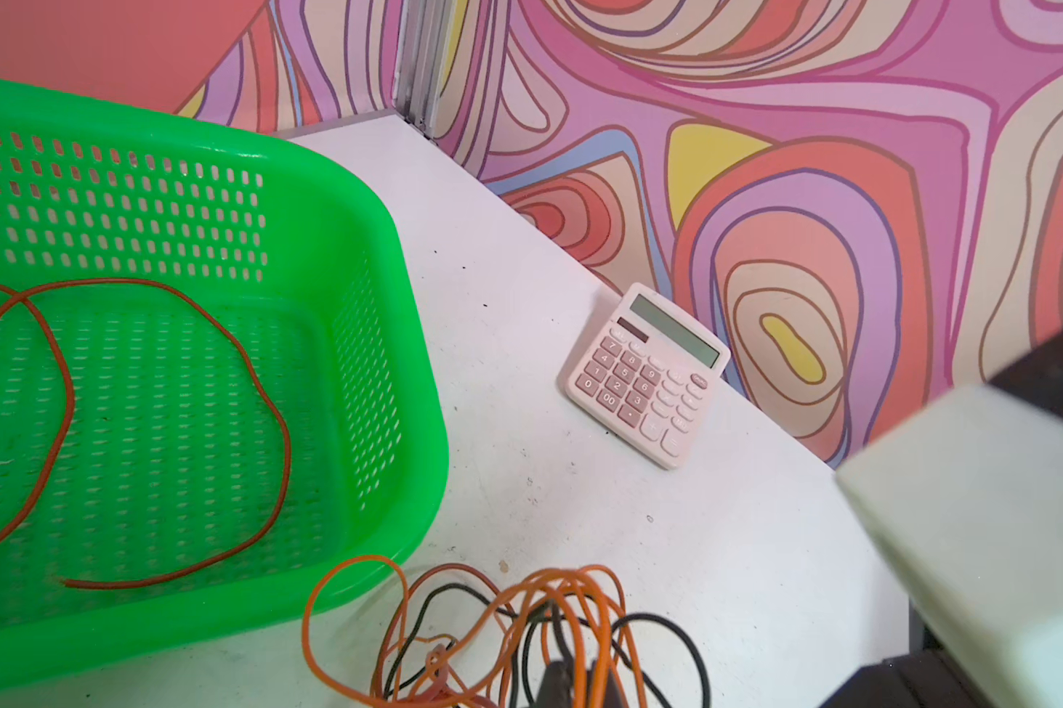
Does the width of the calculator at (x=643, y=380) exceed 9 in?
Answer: No.
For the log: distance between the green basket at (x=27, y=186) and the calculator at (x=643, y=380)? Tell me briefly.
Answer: approx 15.9 in
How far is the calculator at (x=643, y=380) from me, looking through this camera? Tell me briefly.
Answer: Somewhere near 17.3 in.
